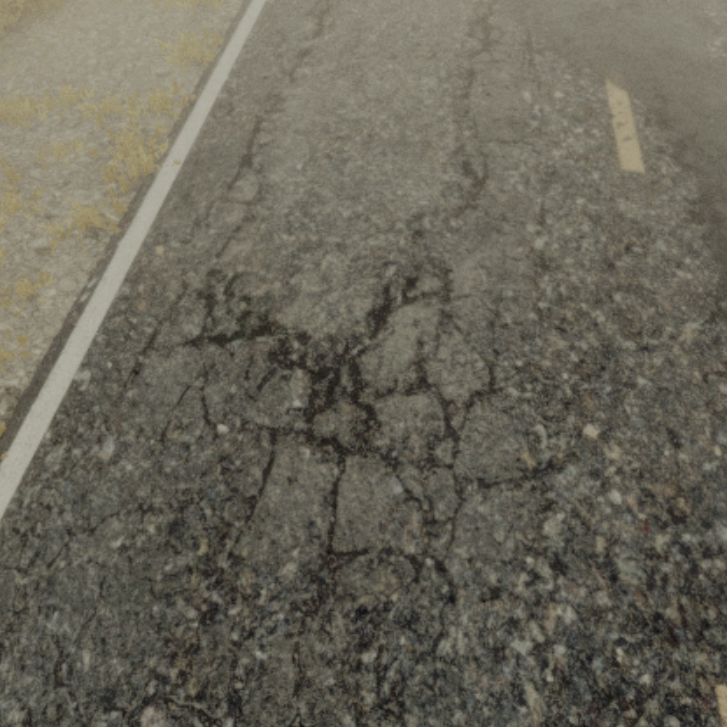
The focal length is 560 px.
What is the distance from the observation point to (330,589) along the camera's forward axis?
2666mm

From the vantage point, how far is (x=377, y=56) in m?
5.35

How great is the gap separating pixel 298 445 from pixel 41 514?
1.39 m

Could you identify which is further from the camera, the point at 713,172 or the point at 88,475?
the point at 713,172

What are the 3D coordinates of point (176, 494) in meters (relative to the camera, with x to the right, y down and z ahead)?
(-0.99, 0.69, 2.94)

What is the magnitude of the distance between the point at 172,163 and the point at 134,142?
0.52 meters

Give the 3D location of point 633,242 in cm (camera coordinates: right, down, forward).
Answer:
(187, -84, 395)

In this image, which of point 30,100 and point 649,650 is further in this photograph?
point 30,100

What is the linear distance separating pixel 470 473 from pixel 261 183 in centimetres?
277

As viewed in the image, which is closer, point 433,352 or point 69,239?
point 433,352

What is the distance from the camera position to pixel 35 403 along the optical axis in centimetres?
329

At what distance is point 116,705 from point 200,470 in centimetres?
110

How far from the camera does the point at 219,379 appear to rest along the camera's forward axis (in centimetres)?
334

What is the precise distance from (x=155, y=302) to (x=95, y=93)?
9.96 ft

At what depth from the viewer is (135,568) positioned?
8.96ft

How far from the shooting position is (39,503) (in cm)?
293

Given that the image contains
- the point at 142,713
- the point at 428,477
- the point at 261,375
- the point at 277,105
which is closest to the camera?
the point at 142,713

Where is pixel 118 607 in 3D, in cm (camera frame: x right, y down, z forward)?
(-116, 115, 263)

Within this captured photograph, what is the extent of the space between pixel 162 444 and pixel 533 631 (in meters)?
2.11

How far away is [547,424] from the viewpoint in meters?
3.15

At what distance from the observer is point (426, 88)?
5.02 metres

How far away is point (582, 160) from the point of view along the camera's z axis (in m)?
4.45

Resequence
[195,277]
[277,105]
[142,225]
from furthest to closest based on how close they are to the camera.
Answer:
[277,105]
[142,225]
[195,277]
